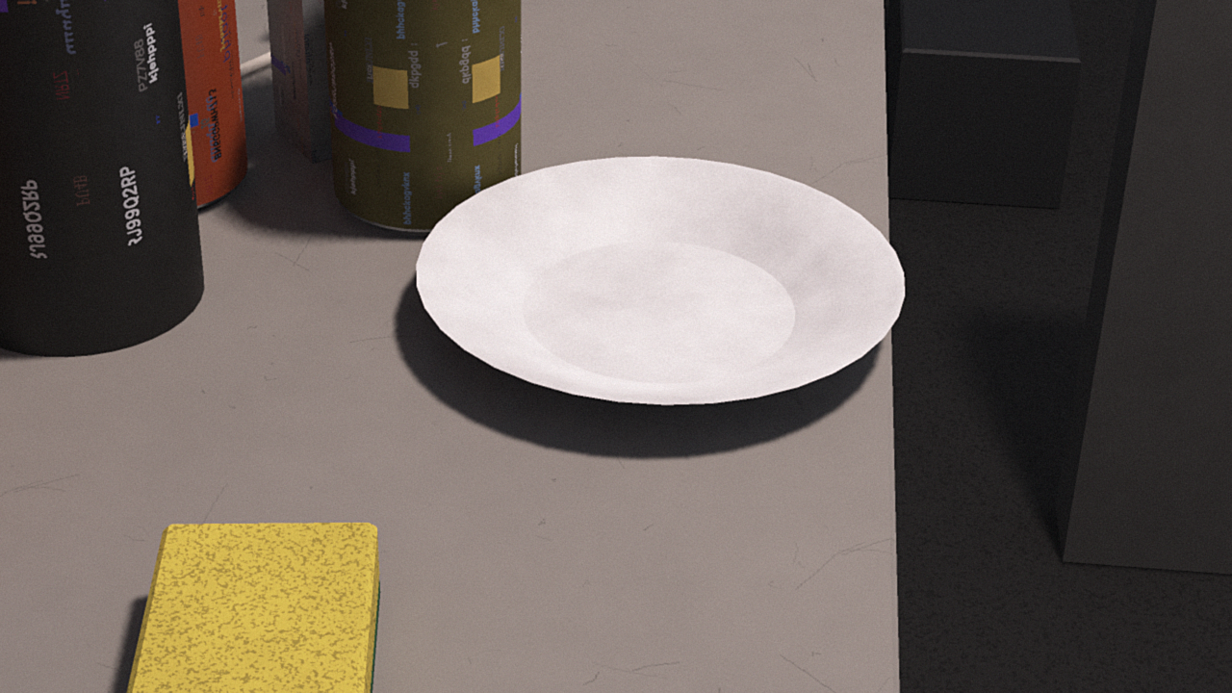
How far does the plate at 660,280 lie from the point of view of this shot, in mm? It's roughly 794 mm from the lens.
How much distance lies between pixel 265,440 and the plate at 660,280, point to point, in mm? About 167 mm.
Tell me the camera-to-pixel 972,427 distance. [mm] The depth is 2393 mm.
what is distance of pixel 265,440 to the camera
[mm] About 709 mm from the camera.
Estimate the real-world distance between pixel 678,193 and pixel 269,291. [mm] Approximately 162 mm.
